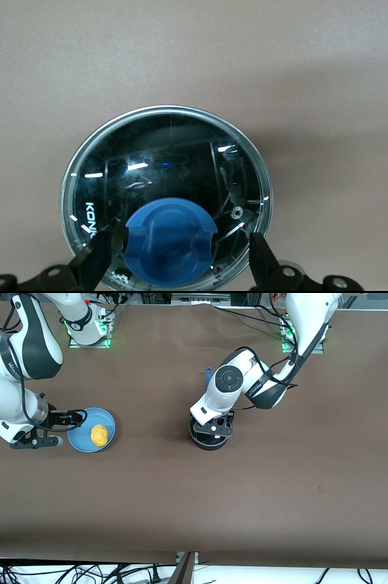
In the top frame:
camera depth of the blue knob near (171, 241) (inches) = 6
